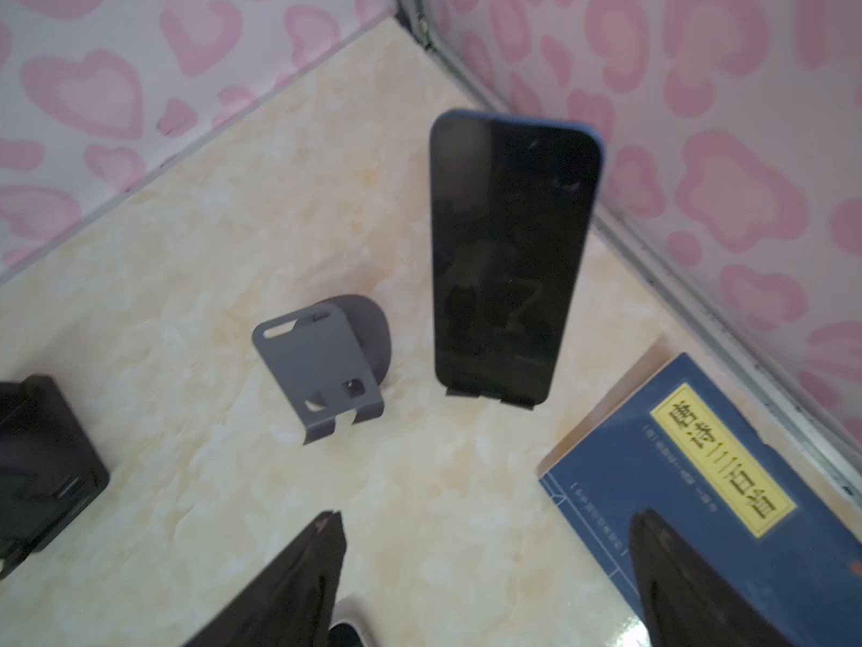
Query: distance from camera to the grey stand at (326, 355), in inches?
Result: 9.4 in
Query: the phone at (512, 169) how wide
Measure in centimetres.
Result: 6.8 cm
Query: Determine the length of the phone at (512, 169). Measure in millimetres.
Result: 143 mm
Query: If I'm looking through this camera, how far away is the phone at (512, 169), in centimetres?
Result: 14.6 cm
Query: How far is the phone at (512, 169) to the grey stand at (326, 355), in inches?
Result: 6.6 in
